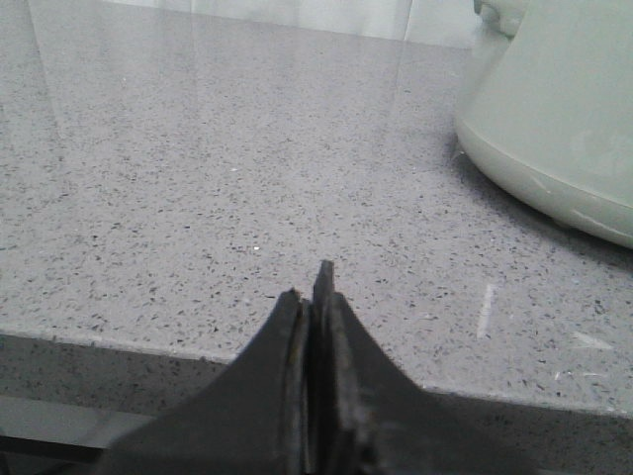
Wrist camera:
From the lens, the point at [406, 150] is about 36.4 centimeters away.
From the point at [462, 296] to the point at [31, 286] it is 18.4 centimeters.
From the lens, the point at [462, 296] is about 22.2 centimeters away.
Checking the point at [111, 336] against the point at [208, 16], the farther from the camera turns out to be the point at [208, 16].
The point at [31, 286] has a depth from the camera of 20.0 centimeters.
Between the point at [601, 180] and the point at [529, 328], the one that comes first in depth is the point at [529, 328].
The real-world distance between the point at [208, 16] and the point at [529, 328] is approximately 67.7 centimeters.
